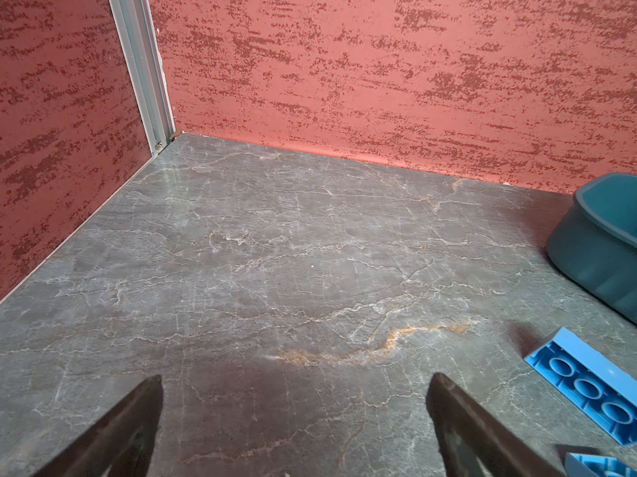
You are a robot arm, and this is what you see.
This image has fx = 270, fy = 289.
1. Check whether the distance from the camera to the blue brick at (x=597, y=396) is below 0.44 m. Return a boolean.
true
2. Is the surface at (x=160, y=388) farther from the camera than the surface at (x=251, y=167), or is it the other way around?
the surface at (x=251, y=167)
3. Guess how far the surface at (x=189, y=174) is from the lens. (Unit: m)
approximately 0.336 m
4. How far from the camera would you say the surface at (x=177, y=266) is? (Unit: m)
approximately 0.237 m
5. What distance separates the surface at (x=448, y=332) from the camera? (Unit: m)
approximately 0.235 m
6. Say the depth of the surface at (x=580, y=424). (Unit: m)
approximately 0.201 m
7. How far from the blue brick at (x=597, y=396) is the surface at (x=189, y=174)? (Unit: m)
approximately 0.419 m
